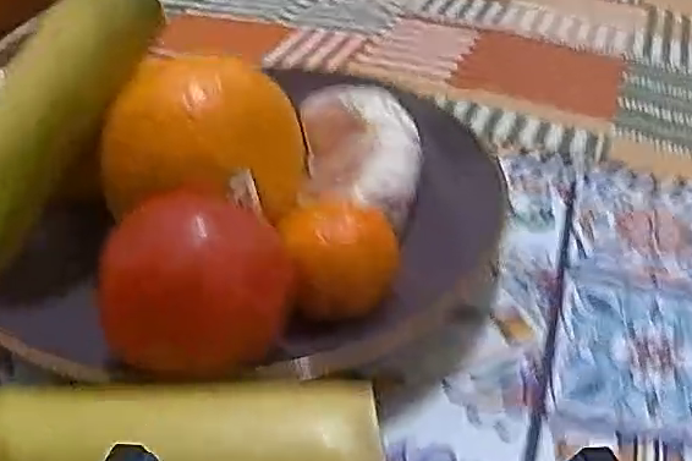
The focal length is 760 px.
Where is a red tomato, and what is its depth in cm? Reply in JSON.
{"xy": [198, 280], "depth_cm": 17.2}
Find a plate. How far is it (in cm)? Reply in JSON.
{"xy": [43, 308], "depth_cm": 22.4}
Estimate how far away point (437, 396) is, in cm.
21.8
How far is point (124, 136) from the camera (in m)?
0.208
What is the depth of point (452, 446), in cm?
20.3
